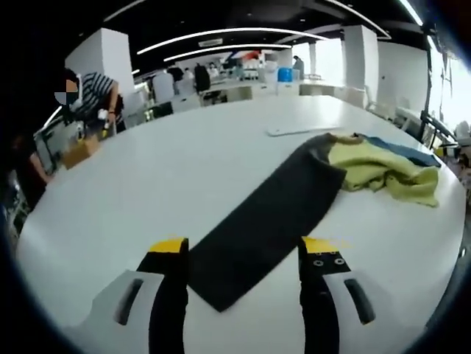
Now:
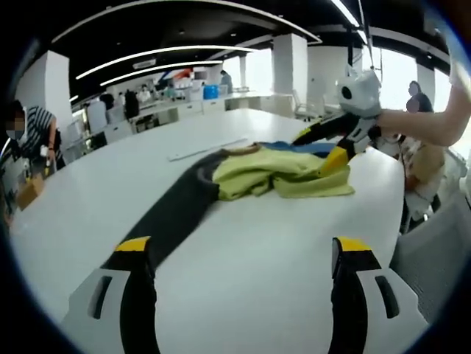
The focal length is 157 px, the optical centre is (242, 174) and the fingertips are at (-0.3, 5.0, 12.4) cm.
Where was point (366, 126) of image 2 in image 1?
out of view
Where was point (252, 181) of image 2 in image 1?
[372, 175]
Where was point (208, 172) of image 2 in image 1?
[323, 156]
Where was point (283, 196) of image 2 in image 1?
[393, 196]
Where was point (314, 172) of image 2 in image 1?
[417, 177]
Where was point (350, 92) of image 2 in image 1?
out of view
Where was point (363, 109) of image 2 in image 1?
out of view
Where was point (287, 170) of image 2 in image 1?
[402, 170]
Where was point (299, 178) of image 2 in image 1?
[408, 180]
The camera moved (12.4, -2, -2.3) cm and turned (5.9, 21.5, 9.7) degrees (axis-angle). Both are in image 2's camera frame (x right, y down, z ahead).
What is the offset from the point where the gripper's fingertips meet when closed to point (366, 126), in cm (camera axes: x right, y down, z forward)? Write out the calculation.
Same point in image 1: out of view, so can't triangulate
Estimated depth ≈ 17.9 cm
Right of the camera ≈ 19.6 cm
Down from the camera ≈ -7.6 cm
Offset = (right, down, depth) - fingertips = (19.6, -7.6, 17.9) - (-0.3, 5.0, 12.4) = (19.9, -12.6, 5.5) cm
Would closing now pinch that exact spot? no
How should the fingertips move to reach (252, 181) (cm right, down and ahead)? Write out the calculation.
Same point in image 1: (372, 175)
Lens distortion: too large to triangulate
Estimated depth ≈ 31.6 cm
Right of the camera = (x - centre x) × depth / focal length = (252 - 242) × 31.6 / 157 = 2.0 cm
Down from the camera = (y - centre y) × depth / focal length = (181 - 174) × 31.6 / 157 = 1.4 cm
Offset = (right, down, depth) - fingertips = (2.0, 1.4, 31.6) - (-0.3, 5.0, 12.4) = (2.3, -3.6, 19.2) cm
Would closing now pinch that exact spot? no
